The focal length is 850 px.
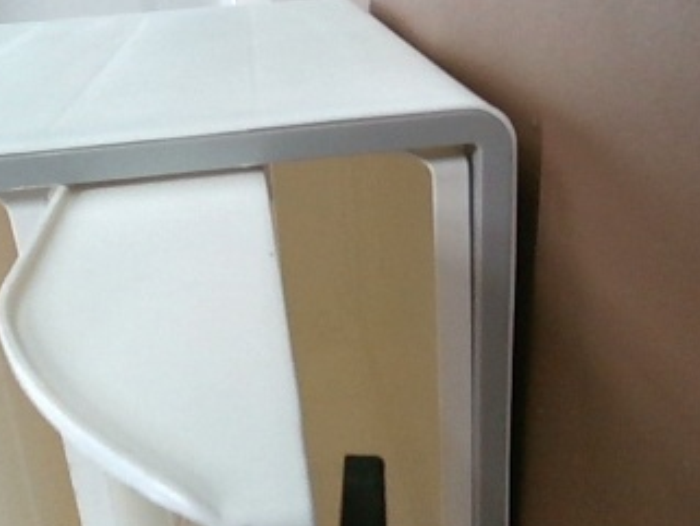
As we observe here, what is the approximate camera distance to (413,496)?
0.36m

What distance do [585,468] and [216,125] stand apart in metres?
0.15

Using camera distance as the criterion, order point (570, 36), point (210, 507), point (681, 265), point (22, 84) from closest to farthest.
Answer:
1. point (210, 507)
2. point (681, 265)
3. point (570, 36)
4. point (22, 84)

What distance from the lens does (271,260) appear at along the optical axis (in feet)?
0.68

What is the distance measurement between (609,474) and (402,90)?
0.14 m

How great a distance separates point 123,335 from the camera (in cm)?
18.3

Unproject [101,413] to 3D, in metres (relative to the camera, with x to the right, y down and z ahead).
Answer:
(-0.047, 0.028, 0.161)

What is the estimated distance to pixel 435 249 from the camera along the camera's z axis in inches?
11.43

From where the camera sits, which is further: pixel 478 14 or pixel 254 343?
pixel 478 14

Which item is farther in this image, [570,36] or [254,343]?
[570,36]

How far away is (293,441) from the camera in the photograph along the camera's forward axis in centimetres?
15.1

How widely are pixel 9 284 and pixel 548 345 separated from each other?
0.17m

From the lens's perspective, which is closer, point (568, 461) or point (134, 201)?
point (134, 201)

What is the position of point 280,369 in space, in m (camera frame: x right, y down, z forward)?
(-0.014, 0.021, 0.168)

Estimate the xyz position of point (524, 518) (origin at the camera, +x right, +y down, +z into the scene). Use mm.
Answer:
(66, 96, 324)

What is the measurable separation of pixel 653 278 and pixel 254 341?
0.310 ft

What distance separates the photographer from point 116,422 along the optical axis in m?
0.16

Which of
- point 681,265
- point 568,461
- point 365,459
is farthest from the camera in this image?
point 568,461

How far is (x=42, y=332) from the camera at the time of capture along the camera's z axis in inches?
7.31

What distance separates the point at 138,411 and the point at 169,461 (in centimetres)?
1.6

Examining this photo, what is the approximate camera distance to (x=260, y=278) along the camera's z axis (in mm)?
199

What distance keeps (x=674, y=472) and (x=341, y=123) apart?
5.21 inches

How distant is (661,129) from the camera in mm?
186
